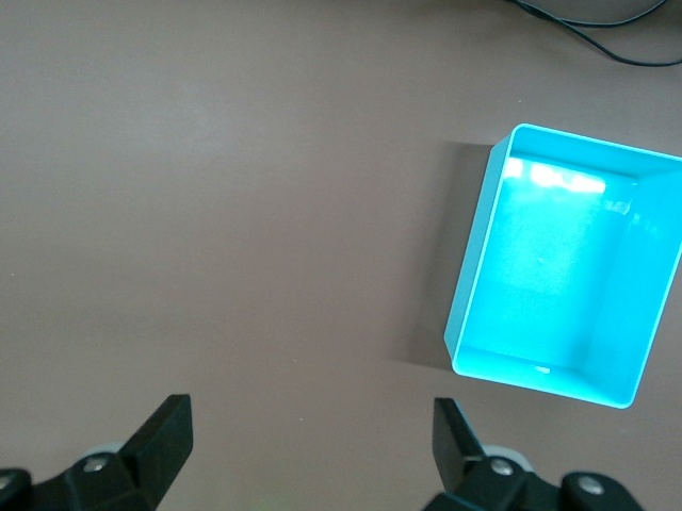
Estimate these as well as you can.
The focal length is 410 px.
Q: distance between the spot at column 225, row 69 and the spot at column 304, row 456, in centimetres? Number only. 60.3
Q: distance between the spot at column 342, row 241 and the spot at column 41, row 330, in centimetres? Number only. 49.6
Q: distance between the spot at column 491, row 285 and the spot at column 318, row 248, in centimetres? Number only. 26.4
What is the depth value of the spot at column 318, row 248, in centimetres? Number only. 61.7
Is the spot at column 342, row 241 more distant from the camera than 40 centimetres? yes
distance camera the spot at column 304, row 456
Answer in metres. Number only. 0.658
